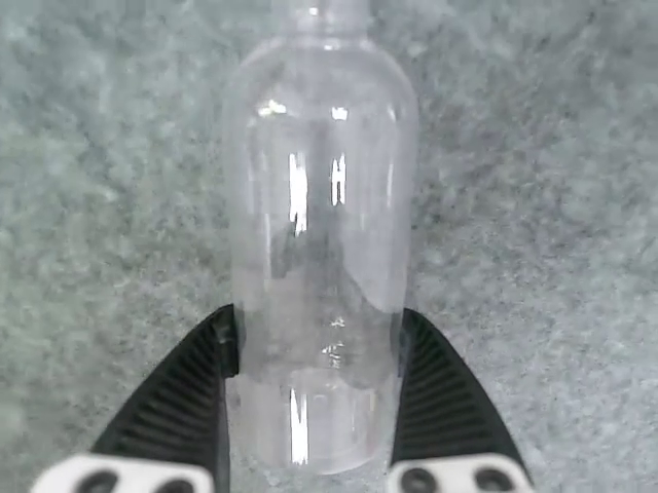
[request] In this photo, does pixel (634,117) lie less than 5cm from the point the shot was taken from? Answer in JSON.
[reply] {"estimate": false}
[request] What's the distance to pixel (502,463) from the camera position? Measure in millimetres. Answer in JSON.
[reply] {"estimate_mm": 79}
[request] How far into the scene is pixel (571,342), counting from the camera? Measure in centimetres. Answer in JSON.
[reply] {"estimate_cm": 14.3}
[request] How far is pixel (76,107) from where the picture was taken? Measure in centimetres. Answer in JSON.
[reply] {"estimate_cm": 11.4}
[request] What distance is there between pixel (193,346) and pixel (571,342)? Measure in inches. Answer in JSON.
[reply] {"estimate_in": 4.4}
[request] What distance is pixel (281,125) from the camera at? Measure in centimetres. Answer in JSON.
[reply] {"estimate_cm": 10.6}
